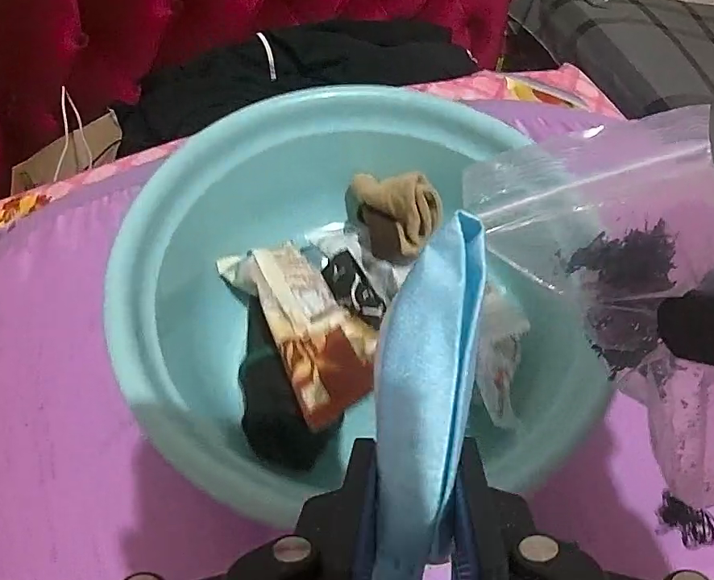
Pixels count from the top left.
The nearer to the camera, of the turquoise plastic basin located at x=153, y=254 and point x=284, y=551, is point x=284, y=551.
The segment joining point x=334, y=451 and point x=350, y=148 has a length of 19.7 centimeters.
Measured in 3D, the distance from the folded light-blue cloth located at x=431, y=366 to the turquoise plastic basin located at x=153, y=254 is 20.1 centimeters.
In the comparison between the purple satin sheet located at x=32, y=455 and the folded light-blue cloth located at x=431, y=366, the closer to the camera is the folded light-blue cloth.
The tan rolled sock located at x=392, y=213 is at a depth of 28.9 centimeters.
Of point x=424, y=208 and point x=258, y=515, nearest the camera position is point x=258, y=515.
